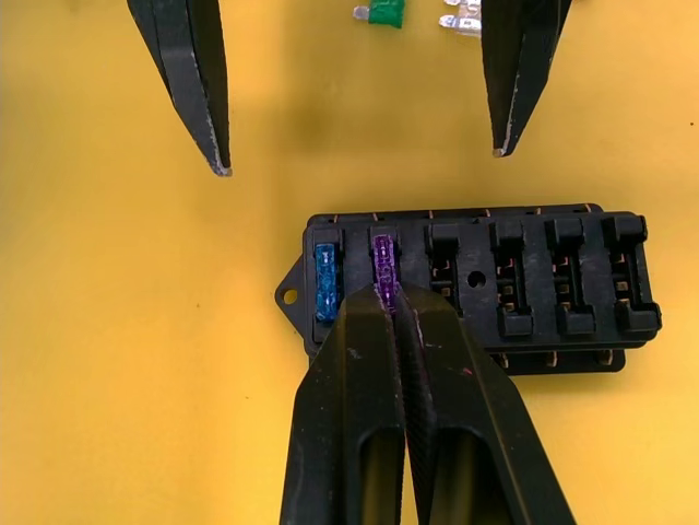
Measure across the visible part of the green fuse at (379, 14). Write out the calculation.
Physical span ≈ 1.8 cm
Endpoints: (353, 14), (403, 14)
Span in pixels = 403 - 353 = 50 px
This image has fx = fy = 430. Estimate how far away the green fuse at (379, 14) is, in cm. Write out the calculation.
Distance = focal length * physical span / span in pixels = 430 * 1.8 / 50 = 15.5 cm
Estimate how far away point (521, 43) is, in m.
0.095
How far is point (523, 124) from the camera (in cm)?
10.8
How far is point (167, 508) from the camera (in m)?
0.124
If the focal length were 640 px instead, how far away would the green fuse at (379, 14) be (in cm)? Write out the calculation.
Distance = focal length * physical span / span in pixels = 640 * 1.8 / 50 = 23.0 cm
